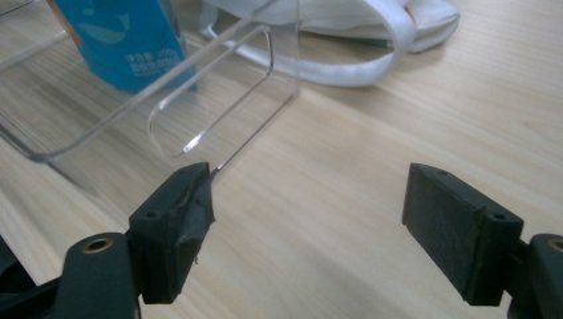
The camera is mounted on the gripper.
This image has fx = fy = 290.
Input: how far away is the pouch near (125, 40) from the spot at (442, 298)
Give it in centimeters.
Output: About 23.3 centimeters apart.
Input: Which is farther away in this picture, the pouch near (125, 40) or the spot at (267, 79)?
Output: It would be the spot at (267, 79).
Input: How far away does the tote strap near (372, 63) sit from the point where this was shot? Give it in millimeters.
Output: The camera is 207 millimeters from the tote strap near (372, 63).
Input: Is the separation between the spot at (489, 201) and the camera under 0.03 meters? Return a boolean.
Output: false
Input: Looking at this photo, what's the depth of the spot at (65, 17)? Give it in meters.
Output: Approximately 0.189 meters.
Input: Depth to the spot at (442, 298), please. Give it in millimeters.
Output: About 133 millimeters from the camera.
